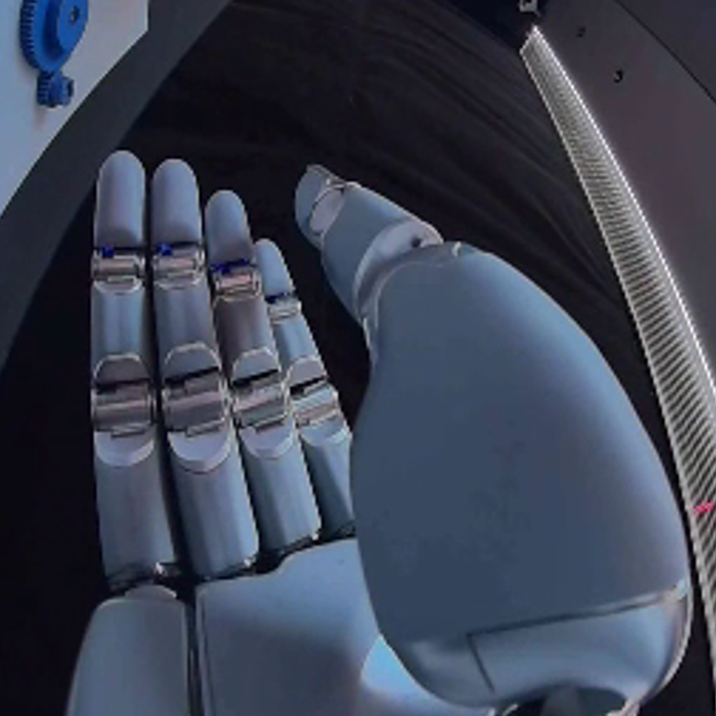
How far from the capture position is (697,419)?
96.8cm

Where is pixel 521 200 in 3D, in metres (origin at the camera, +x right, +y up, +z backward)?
(0.557, 0.428, -1.182)

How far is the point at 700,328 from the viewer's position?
1035 millimetres

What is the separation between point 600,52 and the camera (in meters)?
1.622

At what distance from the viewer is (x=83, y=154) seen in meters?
0.280

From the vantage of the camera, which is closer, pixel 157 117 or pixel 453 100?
pixel 157 117

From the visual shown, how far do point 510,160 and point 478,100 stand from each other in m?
0.323

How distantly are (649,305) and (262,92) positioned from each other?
147.2 cm

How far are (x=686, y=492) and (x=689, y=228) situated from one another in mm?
819

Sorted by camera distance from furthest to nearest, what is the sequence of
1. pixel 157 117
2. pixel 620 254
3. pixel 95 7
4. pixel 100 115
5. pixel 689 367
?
pixel 620 254
pixel 689 367
pixel 157 117
pixel 100 115
pixel 95 7

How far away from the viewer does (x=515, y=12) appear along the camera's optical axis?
226.9cm

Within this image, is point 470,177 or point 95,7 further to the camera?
point 470,177

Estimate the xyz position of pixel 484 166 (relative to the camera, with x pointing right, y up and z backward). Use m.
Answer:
(0.420, 0.511, -1.164)

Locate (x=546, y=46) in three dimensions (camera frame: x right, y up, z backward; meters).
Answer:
(1.292, 1.712, -2.072)

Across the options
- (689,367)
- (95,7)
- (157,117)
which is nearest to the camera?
(95,7)

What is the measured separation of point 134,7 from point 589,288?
1.366 meters

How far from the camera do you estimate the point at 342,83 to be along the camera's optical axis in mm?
975

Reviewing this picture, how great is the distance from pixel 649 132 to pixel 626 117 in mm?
174

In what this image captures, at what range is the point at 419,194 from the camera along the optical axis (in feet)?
2.976

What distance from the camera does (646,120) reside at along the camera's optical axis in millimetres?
1323

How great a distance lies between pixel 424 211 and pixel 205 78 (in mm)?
580

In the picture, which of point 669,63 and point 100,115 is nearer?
point 100,115

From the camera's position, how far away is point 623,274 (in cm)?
134.5
